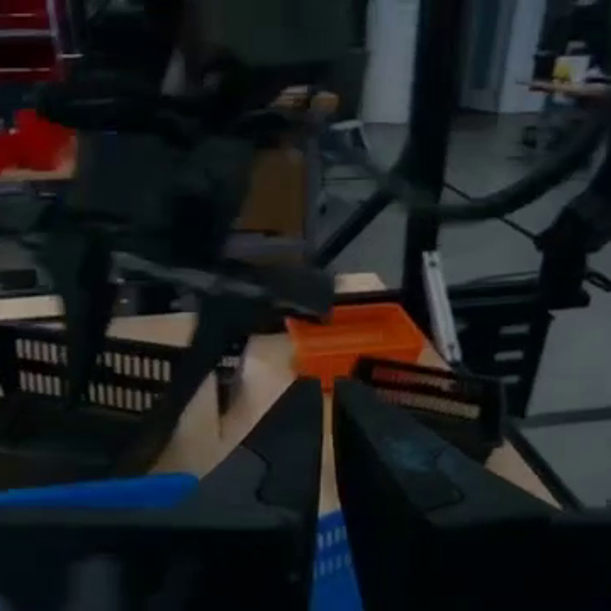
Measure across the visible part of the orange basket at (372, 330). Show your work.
Actual size ≈ 15.8 cm
Opposite edges: (295, 358), (417, 328)
Size in the image = √((417 − 295)² + (358 − 328)²) = 126 px
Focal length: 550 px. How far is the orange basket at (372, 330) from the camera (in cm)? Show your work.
Depth = focal length × actual size ÷ size in the image = 550 × 15.8 ÷ 126 = 69.0 cm
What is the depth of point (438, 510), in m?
0.059
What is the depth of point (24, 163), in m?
2.121
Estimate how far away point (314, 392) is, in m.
0.095
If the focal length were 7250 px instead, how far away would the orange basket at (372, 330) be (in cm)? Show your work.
Depth = focal length × actual size ÷ size in the image = 7250 × 15.8 ÷ 126 = 909.1 cm
